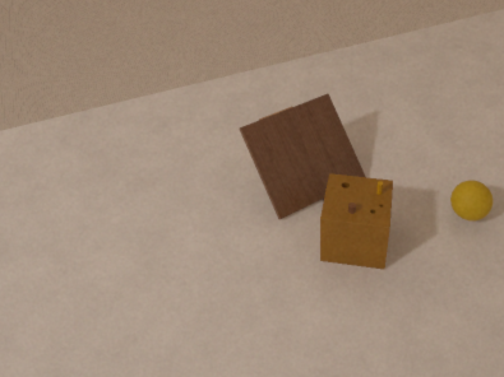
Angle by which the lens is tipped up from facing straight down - 46 degrees
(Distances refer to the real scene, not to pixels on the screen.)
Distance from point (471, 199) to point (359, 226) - 6.5 in
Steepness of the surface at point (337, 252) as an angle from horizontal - 90 degrees
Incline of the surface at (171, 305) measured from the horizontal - 0 degrees
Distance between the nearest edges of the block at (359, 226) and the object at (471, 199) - 3.2 in
